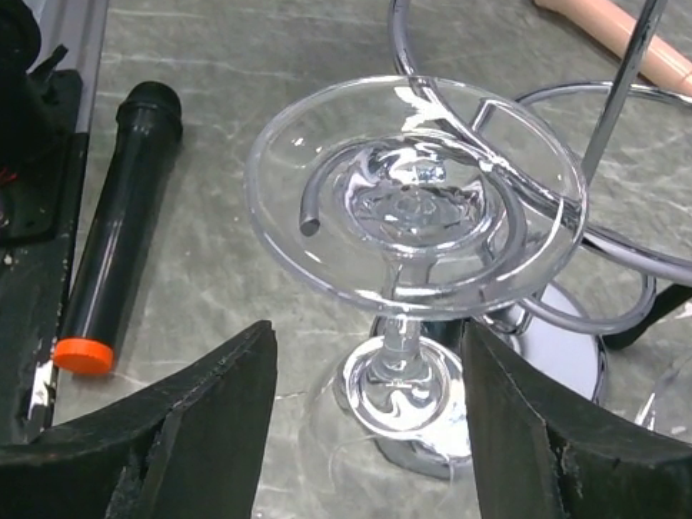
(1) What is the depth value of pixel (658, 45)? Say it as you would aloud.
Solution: Nineteen inches
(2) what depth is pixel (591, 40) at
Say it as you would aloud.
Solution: Twenty-two inches
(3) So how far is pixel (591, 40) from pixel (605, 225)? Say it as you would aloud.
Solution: Ten inches
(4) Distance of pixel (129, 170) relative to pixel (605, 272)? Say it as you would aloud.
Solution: Fourteen inches
